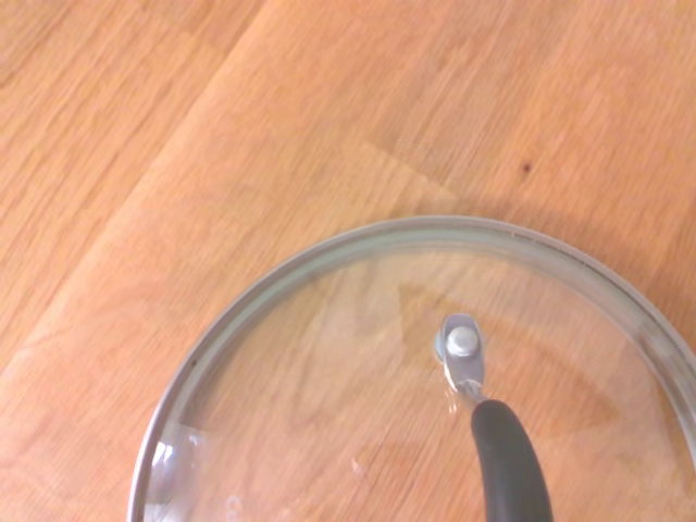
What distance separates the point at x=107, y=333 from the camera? 7.3in
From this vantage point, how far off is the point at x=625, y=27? 8.5in
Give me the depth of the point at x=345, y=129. 7.9in
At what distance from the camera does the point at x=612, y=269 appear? 7.9in
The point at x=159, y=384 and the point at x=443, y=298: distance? 3.4in
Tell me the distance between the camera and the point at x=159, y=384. 7.3in
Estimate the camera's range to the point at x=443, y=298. 7.7in
